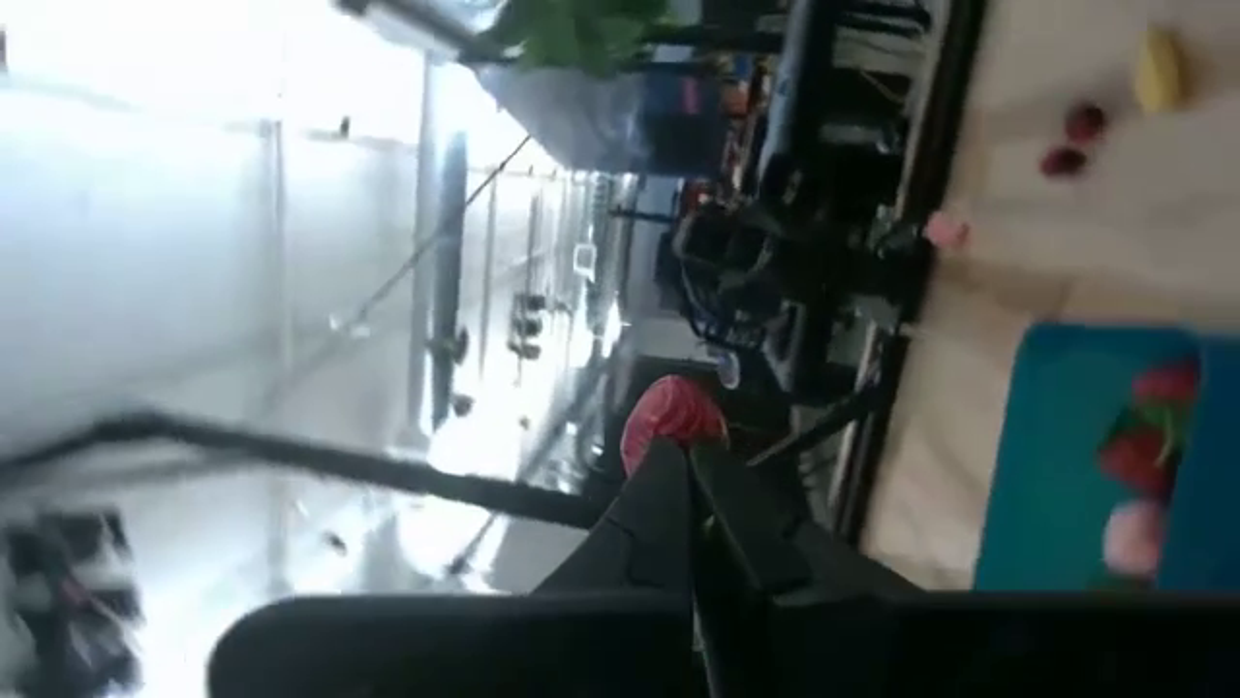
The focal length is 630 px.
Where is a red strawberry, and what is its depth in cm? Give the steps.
Pixel: (1138, 464)
Opposite edges: (1136, 431), (1136, 491)
Span in pixels = 491 - 431 = 60 px
True span ≈ 2.9 cm
Depth = focal length × true span / span in pixels = 630 × 2.9 / 60 = 30.4 cm
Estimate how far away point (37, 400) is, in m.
1.946
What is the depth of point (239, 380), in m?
2.616
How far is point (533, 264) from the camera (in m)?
4.410
